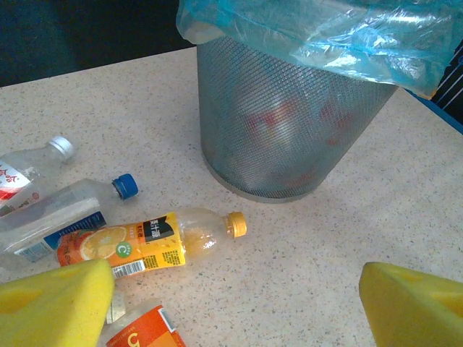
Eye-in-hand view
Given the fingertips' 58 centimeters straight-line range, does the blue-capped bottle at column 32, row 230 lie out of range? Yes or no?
No
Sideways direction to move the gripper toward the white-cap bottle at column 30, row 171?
Left
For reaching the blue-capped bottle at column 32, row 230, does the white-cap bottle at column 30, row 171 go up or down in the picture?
Down
